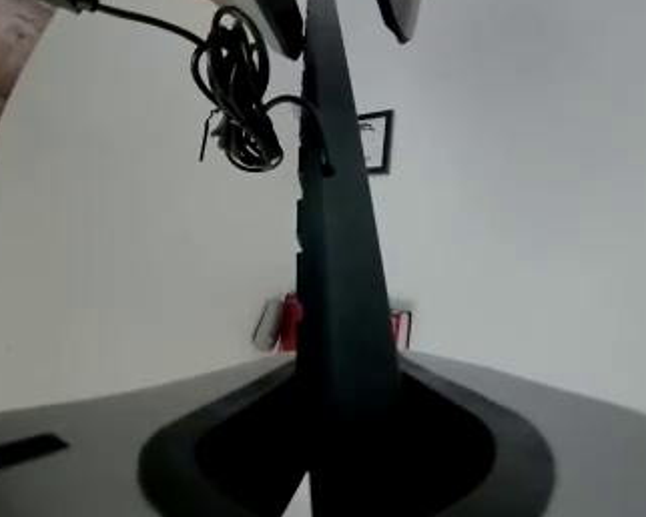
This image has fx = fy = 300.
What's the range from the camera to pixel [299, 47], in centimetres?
16.7 cm
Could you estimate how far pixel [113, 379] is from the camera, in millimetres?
427 mm
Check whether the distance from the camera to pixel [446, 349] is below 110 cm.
yes
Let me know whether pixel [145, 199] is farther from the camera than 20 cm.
yes
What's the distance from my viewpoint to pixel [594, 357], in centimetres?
35.8 cm
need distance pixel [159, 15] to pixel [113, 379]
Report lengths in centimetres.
59.7 cm
